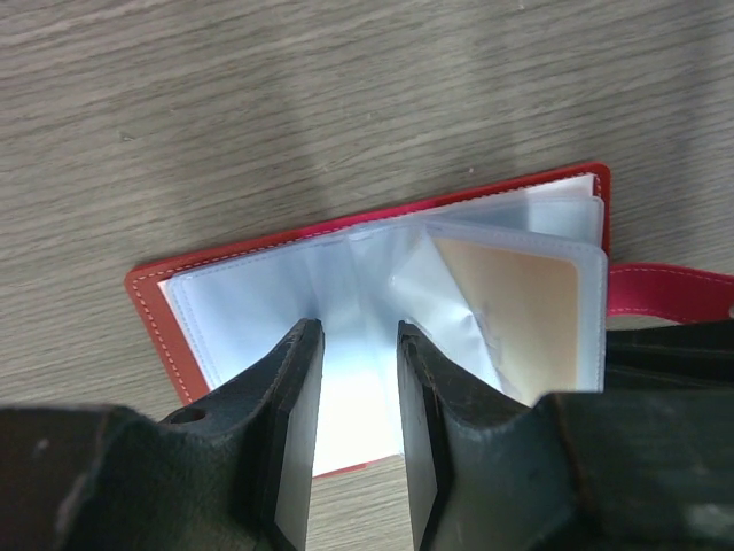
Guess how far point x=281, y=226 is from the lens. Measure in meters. 0.144 m.
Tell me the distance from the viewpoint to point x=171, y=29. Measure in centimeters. 11.8 cm.
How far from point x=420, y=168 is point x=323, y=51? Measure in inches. 1.7 in.
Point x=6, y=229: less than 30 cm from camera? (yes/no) Yes.
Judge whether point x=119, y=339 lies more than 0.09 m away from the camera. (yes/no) Yes.
